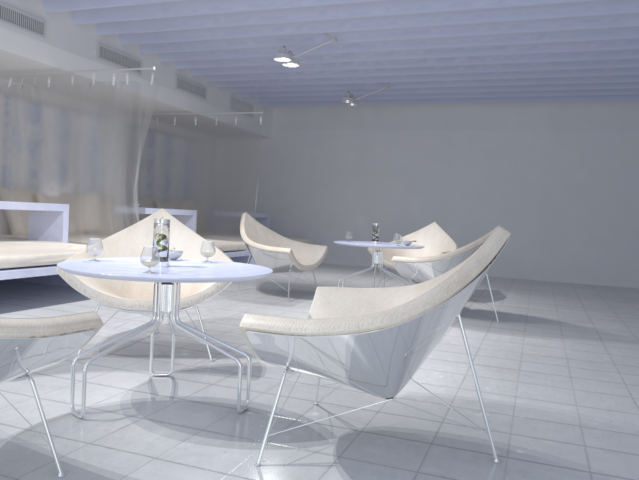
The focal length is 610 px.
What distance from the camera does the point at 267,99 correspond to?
9.24 m

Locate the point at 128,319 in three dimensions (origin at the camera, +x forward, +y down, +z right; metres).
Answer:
(4.09, 0.54, -1.28)

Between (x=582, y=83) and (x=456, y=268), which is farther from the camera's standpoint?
(x=582, y=83)

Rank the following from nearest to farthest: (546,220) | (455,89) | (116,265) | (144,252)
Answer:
(144,252)
(116,265)
(455,89)
(546,220)

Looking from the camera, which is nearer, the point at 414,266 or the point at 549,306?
the point at 414,266

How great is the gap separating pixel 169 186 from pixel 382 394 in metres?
6.38

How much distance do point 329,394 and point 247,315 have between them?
1.00 metres

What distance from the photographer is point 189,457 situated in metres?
1.88

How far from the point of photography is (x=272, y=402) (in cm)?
248

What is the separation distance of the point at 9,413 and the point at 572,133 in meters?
8.16

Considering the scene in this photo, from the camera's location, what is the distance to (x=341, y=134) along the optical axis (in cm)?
969

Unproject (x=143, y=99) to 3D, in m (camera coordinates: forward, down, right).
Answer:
(5.34, -1.24, -1.55)

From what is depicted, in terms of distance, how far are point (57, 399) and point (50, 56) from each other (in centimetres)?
412

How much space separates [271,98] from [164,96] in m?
2.36

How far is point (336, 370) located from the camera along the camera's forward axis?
5.90 feet

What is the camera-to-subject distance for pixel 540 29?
530 cm

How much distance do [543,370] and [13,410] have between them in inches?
100

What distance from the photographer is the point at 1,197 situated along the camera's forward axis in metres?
5.83

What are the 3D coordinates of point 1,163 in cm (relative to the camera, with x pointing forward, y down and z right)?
(581, -73, -306)

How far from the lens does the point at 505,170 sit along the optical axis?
29.1ft

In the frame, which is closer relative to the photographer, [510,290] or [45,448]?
[45,448]

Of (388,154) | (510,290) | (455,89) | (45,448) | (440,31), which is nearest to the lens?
(45,448)

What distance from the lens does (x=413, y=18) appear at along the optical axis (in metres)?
5.32
